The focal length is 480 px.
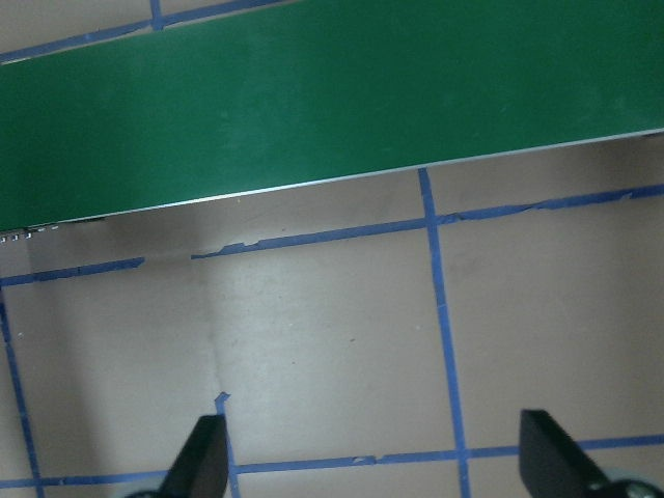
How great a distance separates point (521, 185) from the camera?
1.496ft

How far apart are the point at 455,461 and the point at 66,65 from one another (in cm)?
53.0

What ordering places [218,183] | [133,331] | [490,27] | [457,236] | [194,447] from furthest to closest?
1. [133,331]
2. [457,236]
3. [218,183]
4. [490,27]
5. [194,447]

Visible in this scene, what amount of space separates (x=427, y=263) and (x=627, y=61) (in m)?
0.23

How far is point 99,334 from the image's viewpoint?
0.53 meters

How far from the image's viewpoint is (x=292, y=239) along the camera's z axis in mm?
491

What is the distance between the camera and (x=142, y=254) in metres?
0.51

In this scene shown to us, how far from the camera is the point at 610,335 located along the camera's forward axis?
1.505 ft

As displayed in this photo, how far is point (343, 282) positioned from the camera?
48.8 cm

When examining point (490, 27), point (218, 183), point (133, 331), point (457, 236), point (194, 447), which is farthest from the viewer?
point (133, 331)

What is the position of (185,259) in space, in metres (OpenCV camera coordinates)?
(-0.160, 0.012, 0.508)

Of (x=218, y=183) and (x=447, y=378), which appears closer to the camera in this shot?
(x=218, y=183)

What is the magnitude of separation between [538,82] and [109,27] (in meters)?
0.42

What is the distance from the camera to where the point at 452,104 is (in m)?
0.39

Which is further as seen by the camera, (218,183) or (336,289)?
(336,289)

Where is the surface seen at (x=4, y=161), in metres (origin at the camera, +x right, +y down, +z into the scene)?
(-0.305, -0.080, 0.440)

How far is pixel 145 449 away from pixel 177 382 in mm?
91

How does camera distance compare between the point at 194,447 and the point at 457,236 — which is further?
the point at 457,236

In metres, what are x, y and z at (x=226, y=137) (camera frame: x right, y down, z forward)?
(-0.094, -0.095, 0.413)

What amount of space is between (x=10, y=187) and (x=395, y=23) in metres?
0.37

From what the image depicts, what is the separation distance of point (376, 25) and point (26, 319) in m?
0.49

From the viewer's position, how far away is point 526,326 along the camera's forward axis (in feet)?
1.54

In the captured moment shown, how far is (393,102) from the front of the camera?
0.39 m
